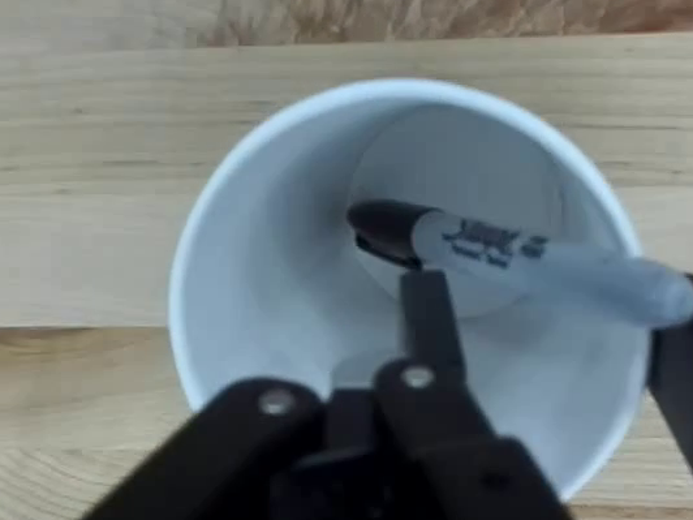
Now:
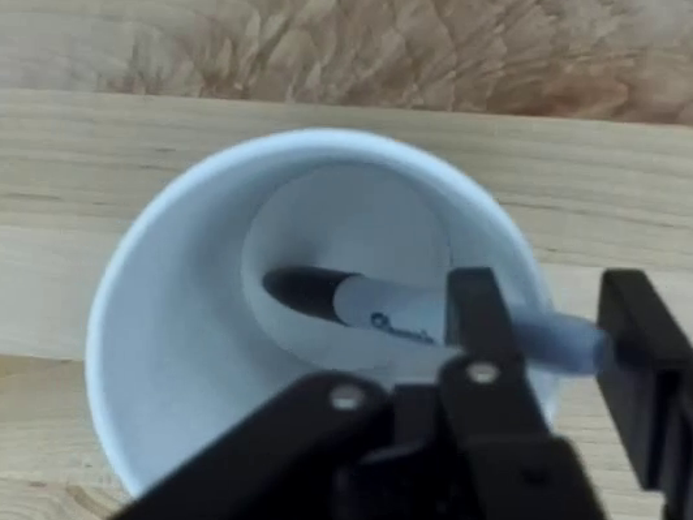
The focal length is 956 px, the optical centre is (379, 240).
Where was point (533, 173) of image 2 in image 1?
[652, 93]
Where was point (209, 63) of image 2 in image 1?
[302, 7]
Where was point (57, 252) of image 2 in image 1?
[159, 217]
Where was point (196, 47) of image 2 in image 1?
out of view
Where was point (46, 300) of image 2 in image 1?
[151, 268]
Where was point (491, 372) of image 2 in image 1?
on the gripper
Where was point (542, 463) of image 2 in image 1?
on the gripper
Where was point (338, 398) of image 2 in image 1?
on the gripper
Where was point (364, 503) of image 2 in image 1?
on the gripper
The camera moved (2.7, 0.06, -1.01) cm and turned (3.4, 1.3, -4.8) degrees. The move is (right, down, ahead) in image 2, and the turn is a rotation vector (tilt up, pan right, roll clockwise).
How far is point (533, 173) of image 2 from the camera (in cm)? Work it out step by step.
Same point in image 1: (652, 93)
Lens distortion: small
Corrected for the turn = (652, 93) rotated by (-3.4, -1.3, 4.8) degrees = (636, 173)
Shift in x = 636 − 533 = 103 px
Pixels from centre = 636 − 379 = 257 px
Depth = (focal length × move right − pixels from centre × move ahead) / shift = (956 × 2.7 − 257 × (-1.01)) / 103 = (2581.2 − (-259.57)) / 103 = 2840.77 / 103 = 27.6 cm
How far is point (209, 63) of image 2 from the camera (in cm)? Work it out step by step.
Same point in image 1: (302, 7)
Lens distortion: small
Corrected for the turn = (302, 7) rotated by (-3.4, -1.3, 4.8) degrees = (298, 59)
Shift in x = 298 − 209 = 89 px
Pixels from centre = 298 − 379 = -81 px
Depth = (focal length × move right − pixels from centre × move ahead) / shift = (956 × 2.7 − (-81) × (-1.01)) / 89 = (2581.2 − 81.81) / 89 = 2499.39 / 89 = 28.1 cm
